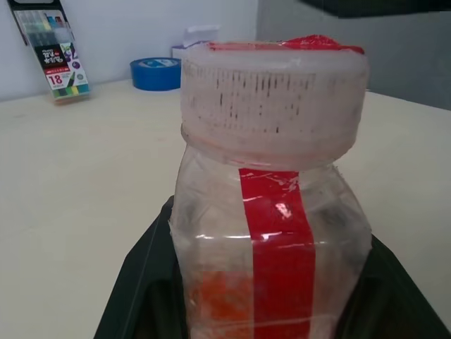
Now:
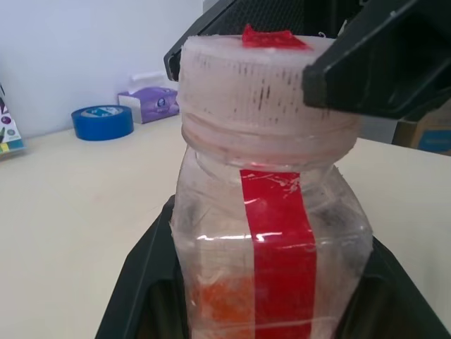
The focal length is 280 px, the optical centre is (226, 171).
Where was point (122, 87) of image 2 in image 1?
[176, 39]
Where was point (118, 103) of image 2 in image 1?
[171, 56]
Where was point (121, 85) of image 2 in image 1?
[176, 38]
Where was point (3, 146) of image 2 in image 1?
[74, 89]
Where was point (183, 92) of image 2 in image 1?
moved
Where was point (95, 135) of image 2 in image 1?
[151, 85]
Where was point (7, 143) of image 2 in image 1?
[76, 87]
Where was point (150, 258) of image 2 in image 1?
on the gripper
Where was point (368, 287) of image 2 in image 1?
on the gripper
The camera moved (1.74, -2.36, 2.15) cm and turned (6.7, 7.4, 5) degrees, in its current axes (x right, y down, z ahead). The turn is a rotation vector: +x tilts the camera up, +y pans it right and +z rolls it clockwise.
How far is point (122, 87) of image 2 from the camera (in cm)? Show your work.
Same point in image 1: (176, 39)
Lens distortion: small
Without the rotation = (176, 39) rotated by (-6.7, -7.4, -5) degrees = (131, 80)
Parallax in x = 131 − 122 = 9 px, too small to triangulate
Depth by eye ≈ 68.4 cm
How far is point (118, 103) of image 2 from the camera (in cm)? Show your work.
Same point in image 1: (171, 56)
Lens distortion: small
Without the rotation = (171, 56) rotated by (-6.7, -7.4, -5) degrees = (127, 96)
Parallax in x = 127 − 118 = 9 px, too small to triangulate
Depth by eye ≈ 68.6 cm
